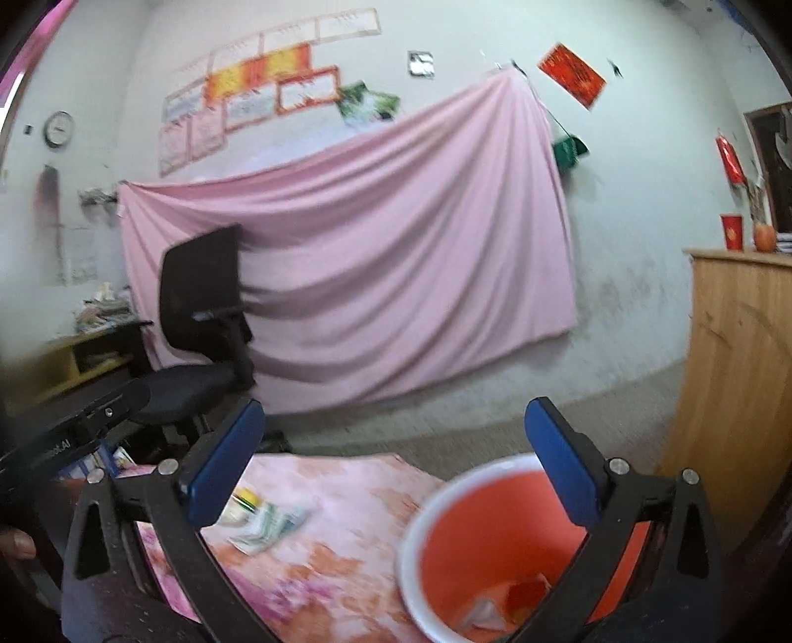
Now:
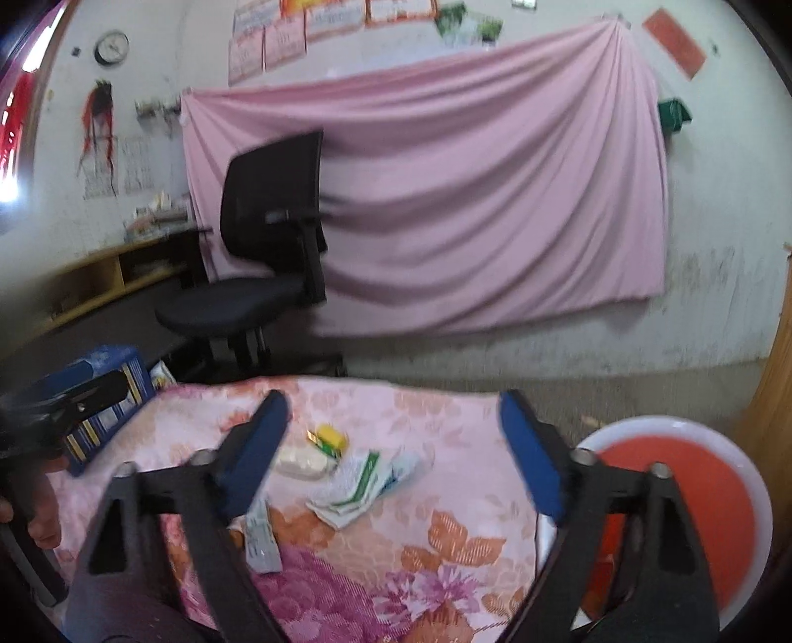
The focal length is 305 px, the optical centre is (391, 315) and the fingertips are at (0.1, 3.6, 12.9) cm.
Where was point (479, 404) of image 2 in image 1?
[360, 465]
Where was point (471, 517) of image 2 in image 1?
[339, 545]
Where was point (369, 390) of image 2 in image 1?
[279, 461]
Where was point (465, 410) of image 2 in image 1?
[349, 470]
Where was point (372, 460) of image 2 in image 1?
[271, 509]
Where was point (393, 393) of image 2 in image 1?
[295, 462]
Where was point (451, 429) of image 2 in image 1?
[335, 485]
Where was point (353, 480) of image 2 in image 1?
[260, 524]
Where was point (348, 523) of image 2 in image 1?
[256, 550]
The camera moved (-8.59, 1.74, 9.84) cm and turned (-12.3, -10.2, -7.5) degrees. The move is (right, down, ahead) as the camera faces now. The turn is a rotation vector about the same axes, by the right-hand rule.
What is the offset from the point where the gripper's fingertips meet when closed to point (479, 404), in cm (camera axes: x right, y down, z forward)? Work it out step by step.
Same point in image 1: (360, 465)
Lens distortion: too large to triangulate
Estimated depth ≈ 31.2 cm
Right of the camera ≈ 9.7 cm
Down from the camera ≈ 9.7 cm
Offset = (right, down, depth) − fingertips = (9.7, 9.7, 31.2) − (0.1, 3.6, 12.9) = (9.6, 6.1, 18.3) cm
Would closing now pinch that exact spot? no
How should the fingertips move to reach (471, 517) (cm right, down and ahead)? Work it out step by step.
Same point in image 1: (339, 545)
Lens distortion: too large to triangulate
Estimated depth ≈ 17.6 cm
Right of the camera ≈ 5.7 cm
Down from the camera ≈ 14.3 cm
Offset = (right, down, depth) − fingertips = (5.7, 14.3, 17.6) − (0.1, 3.6, 12.9) = (5.6, 10.7, 4.7) cm
Would closing now pinch that exact spot? no
